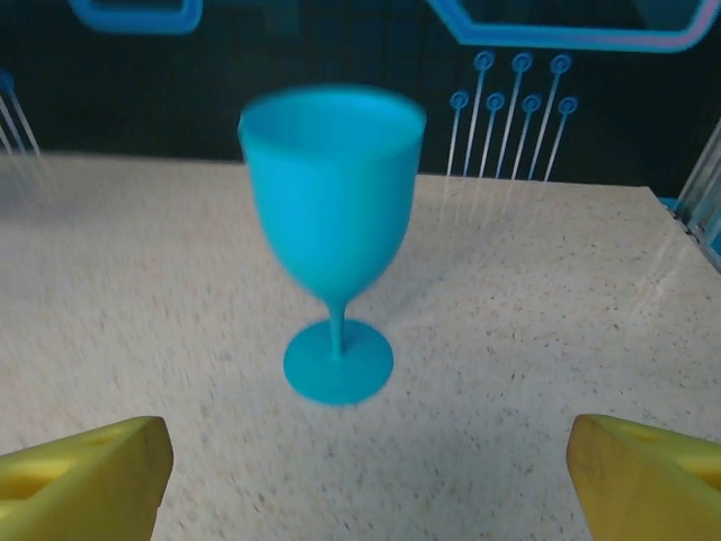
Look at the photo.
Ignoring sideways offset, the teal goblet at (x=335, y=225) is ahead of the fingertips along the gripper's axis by 4 inches.
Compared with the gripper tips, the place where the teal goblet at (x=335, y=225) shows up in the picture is higher.
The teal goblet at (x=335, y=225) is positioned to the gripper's left.
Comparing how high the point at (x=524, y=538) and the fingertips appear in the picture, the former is lower.
